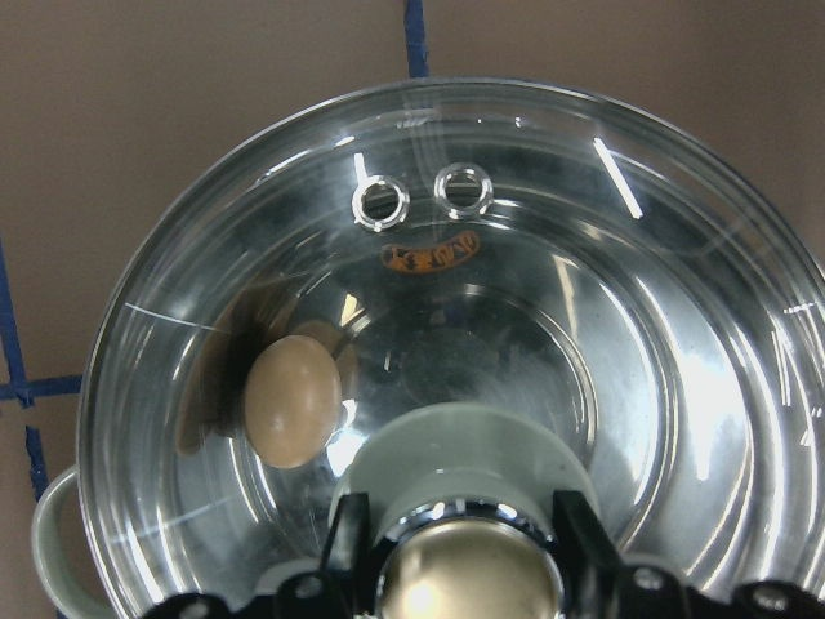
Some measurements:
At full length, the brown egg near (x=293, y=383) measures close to 5.7 centimetres.
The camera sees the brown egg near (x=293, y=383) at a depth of 25.2 centimetres.
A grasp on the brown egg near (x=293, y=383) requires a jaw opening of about 4.1 centimetres.
